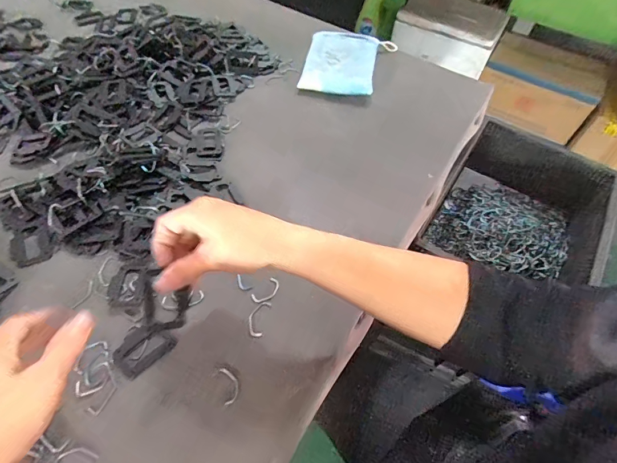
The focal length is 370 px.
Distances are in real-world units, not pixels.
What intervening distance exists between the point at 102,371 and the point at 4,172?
317mm

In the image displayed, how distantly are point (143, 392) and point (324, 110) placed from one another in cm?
47.3

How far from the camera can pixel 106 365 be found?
1.154 feet

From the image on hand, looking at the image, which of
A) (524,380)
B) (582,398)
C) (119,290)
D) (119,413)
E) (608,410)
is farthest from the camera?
(119,290)

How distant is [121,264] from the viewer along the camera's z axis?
1.353 feet

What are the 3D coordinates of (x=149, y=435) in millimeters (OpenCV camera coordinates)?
(-137, 176, 322)

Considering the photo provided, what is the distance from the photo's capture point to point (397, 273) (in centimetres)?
30.2

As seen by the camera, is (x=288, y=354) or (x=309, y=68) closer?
(x=288, y=354)

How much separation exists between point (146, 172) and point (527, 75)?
5.260 feet

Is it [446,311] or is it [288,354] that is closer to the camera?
[446,311]

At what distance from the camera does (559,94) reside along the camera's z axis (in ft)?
4.864

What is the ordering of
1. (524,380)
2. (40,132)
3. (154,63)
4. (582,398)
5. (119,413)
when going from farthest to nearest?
1. (154,63)
2. (40,132)
3. (119,413)
4. (524,380)
5. (582,398)

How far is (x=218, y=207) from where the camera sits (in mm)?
301

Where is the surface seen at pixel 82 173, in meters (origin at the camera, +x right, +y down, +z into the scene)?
(-0.273, -0.070, 0.451)

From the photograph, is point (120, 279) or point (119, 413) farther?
point (120, 279)

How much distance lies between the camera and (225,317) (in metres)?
0.383

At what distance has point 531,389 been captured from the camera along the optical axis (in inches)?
10.85

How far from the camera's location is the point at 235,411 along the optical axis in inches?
13.33

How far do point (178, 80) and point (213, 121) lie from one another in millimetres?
93

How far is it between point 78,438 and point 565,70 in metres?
1.986

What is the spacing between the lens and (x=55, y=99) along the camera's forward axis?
54.1 cm

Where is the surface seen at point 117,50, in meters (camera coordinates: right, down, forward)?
(-0.314, -0.297, 0.613)

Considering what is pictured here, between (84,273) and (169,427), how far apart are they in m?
0.193
